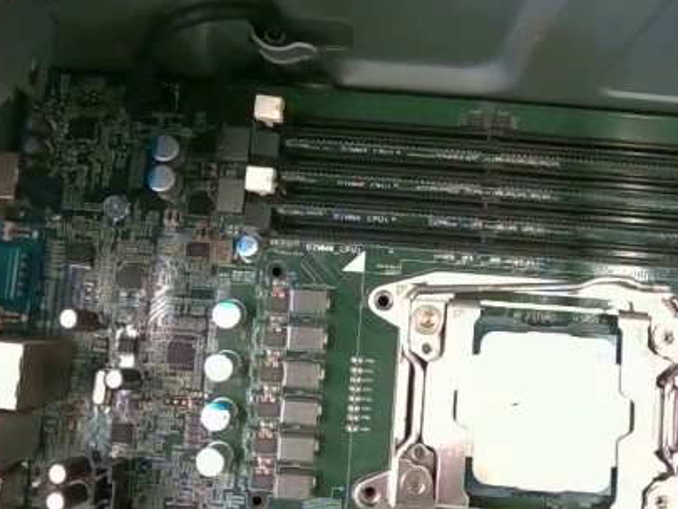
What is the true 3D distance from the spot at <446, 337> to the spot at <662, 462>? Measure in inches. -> 2.8 in
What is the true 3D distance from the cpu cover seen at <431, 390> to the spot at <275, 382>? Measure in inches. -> 1.8 in
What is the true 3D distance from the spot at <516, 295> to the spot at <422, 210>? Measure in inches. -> 1.5 in
